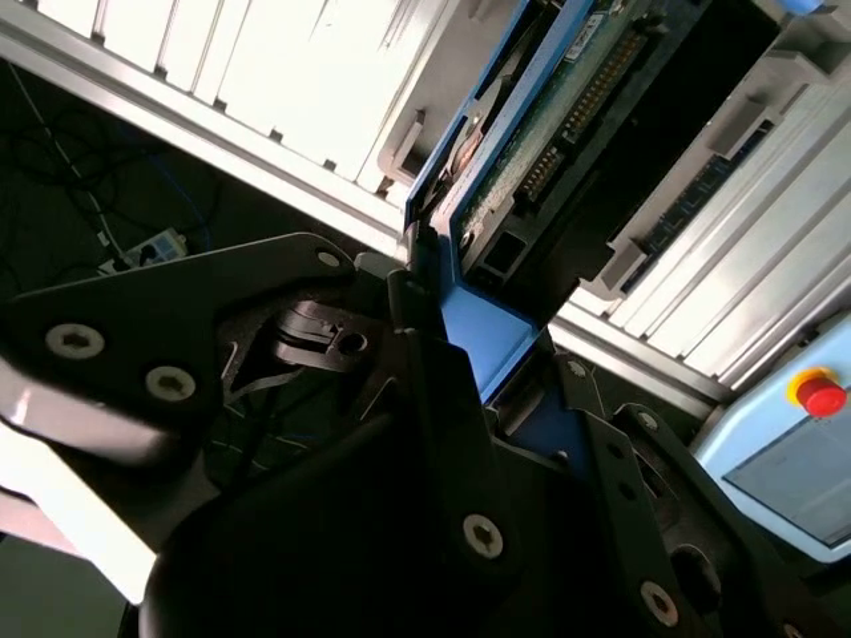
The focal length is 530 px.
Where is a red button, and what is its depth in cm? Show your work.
Pixel: (822, 398)
Endpoints: (821, 378), (821, 416)
Span in the image = 416 - 378 = 38 px
Physical span ≈ 2.9 cm
Depth = focal length × physical span / span in the image = 530 × 2.9 / 38 = 40.4 cm
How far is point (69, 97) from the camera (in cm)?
112.1
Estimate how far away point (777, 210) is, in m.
0.373
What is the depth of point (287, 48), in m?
0.326
